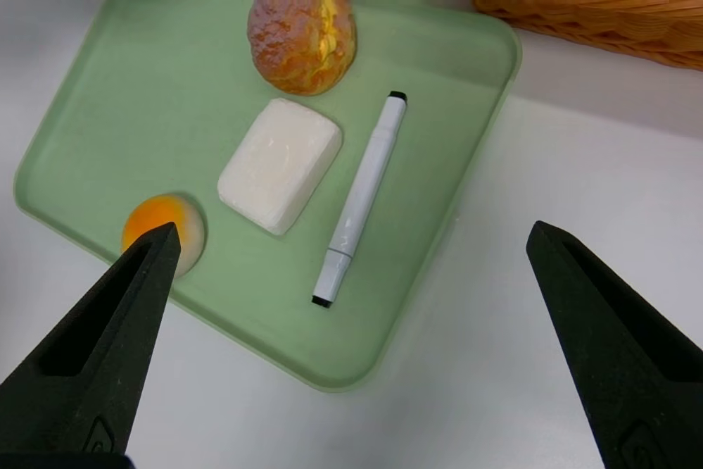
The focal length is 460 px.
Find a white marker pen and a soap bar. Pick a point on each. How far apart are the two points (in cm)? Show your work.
White marker pen: at (357, 206), depth ≈ 29.9 cm
Soap bar: at (285, 153), depth ≈ 31.1 cm
Gap in the image plane ≈ 6.1 cm
Depth gap = 31.1 − 29.9 = 1.2 cm
Total distance = √(gap in the image plane² + depth gap²) = √(6.1² + 1.2²) = 6.2 cm
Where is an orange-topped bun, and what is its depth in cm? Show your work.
Pixel: (300, 30)
Edges: (251, 47), (355, 47)
Size in the image = 355 − 251 = 104 px
Actual size ≈ 7.3 cm
Distance from the camera = focal length × actual size / size in the image = 460 × 7.3 / 104 = 32.3 cm
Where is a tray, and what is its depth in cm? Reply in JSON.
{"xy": [163, 96], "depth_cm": 39.7}
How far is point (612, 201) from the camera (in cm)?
26.4
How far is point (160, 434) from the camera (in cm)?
33.0
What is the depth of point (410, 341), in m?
0.29
